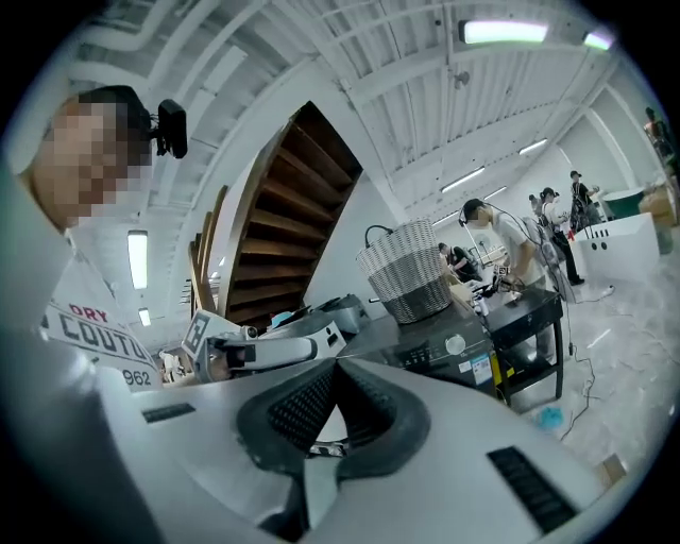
From the camera's point of view, which is nearer: the spot at pixel (x=296, y=132) or the spot at pixel (x=333, y=211)?
Answer: The spot at pixel (x=296, y=132) is closer.
Estimate how far from the lens the machine near (x=457, y=352) is. In meters, please.
Answer: The depth is 0.41 meters.
Along the viewing direction, how far away is the spot at pixel (x=434, y=302) in meters?
Answer: Around 0.62 meters.
